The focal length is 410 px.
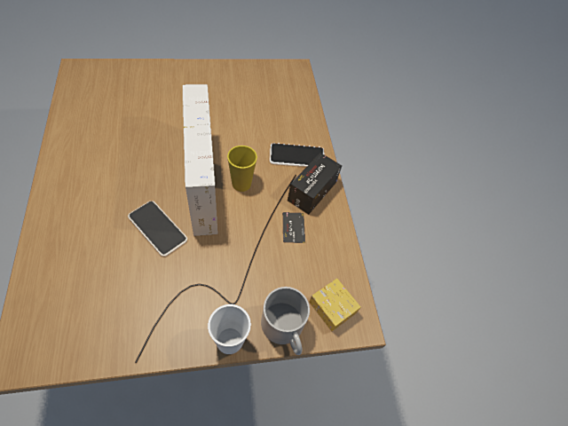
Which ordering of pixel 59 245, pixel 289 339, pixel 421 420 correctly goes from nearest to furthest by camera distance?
1. pixel 289 339
2. pixel 59 245
3. pixel 421 420

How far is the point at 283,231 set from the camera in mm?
981

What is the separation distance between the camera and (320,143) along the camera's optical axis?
1151 mm

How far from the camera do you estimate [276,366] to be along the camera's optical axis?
4.820 feet

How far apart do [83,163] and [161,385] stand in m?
0.813

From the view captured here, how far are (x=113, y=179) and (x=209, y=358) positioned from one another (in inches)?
19.94

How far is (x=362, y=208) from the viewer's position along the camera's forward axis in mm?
1894

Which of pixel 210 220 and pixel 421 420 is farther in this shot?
pixel 421 420

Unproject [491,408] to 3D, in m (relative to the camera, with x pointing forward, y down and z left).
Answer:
(1.469, 0.709, -0.751)

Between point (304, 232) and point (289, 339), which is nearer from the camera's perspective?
point (289, 339)

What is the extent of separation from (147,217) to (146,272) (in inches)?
5.34

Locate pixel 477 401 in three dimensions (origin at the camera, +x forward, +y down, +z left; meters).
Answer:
(1.477, 0.687, -0.704)

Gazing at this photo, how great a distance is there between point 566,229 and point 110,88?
81.46 inches

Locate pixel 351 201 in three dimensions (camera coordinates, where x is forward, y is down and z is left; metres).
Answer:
(1.910, -0.056, -0.316)

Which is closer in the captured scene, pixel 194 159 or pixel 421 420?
pixel 194 159

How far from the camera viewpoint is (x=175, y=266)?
90.3 cm

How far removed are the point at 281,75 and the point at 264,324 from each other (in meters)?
0.818

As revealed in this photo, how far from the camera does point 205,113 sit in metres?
0.899

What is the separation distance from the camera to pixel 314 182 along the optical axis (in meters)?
0.979

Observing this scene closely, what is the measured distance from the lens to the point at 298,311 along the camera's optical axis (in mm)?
870

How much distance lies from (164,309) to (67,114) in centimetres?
63.9

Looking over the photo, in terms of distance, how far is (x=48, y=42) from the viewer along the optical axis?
229.0cm

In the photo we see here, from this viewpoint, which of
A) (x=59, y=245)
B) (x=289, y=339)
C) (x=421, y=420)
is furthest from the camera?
(x=421, y=420)
